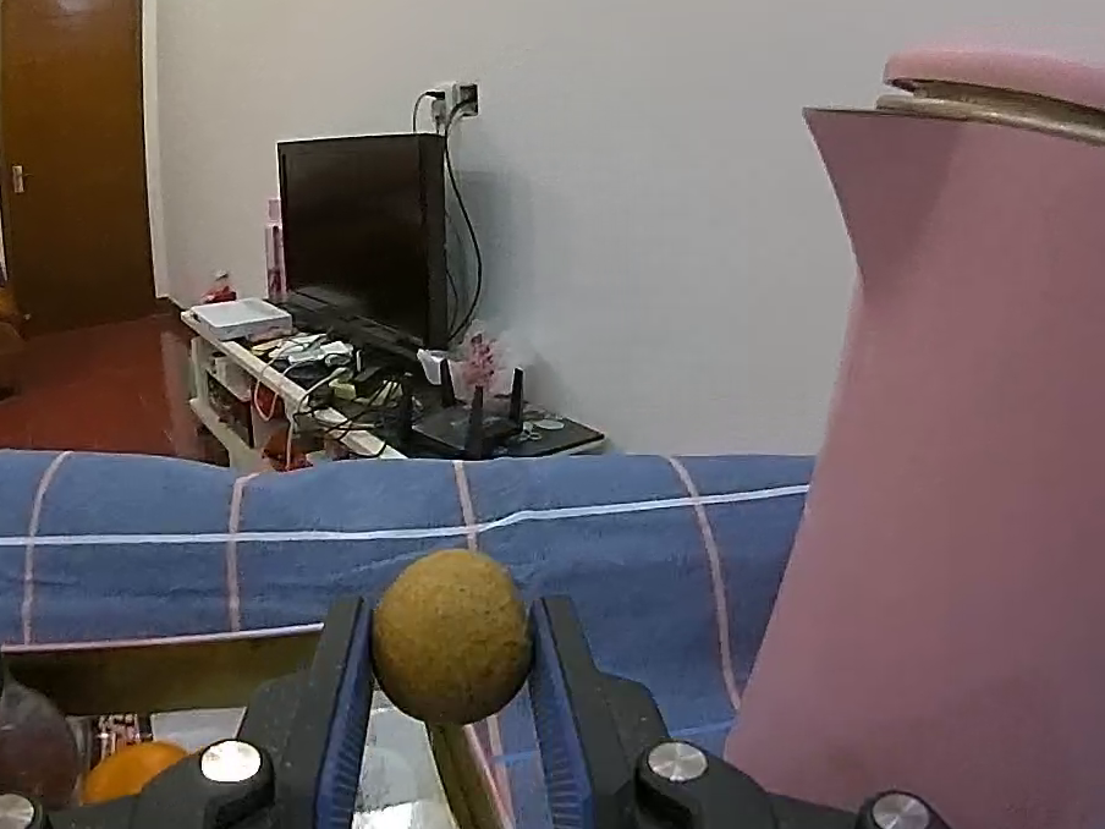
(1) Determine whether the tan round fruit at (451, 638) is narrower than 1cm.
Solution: Nope.
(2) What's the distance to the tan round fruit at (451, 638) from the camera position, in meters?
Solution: 0.11
